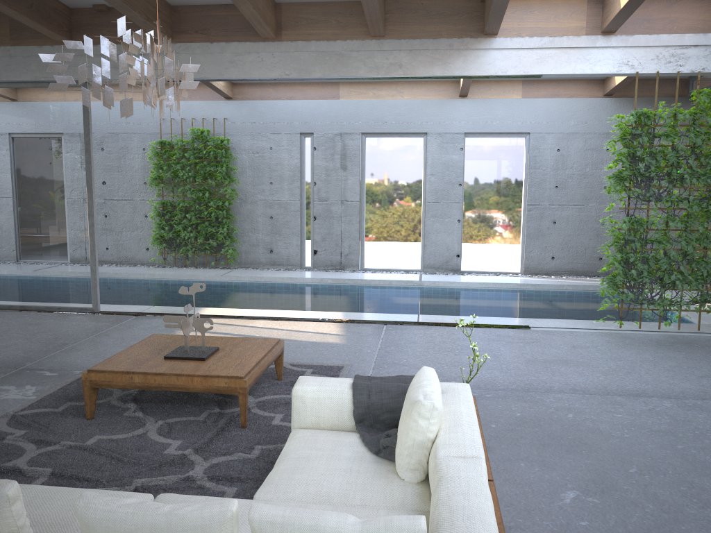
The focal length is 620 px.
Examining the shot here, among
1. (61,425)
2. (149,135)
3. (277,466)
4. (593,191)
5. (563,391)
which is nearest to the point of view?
(277,466)

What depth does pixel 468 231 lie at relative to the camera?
36.1 feet

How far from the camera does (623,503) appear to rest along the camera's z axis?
10.1ft

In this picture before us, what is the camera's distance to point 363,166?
11043 mm

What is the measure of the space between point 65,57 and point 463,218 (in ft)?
27.8

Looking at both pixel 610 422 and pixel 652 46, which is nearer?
pixel 610 422

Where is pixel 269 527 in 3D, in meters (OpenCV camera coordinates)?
(-0.24, 0.72, 1.71)

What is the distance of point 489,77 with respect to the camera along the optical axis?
662 cm

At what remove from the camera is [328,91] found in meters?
11.0

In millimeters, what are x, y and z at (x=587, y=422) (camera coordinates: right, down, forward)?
(1554, 1051, 4133)

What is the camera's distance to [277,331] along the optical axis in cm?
663

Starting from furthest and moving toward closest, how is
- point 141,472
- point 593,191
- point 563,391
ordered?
1. point 593,191
2. point 563,391
3. point 141,472

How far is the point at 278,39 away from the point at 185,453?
473 cm

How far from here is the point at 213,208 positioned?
36.8 feet

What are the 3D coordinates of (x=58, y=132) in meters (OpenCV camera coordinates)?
(-3.51, -1.59, 7.28)

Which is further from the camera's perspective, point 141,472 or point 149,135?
point 149,135

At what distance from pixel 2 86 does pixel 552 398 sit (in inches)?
275

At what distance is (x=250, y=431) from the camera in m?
3.92

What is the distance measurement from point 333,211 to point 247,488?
326 inches

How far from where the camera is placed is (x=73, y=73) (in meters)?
7.02

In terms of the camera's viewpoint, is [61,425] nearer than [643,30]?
Yes

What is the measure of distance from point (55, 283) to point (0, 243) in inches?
33.1

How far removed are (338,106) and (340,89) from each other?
12.5 inches
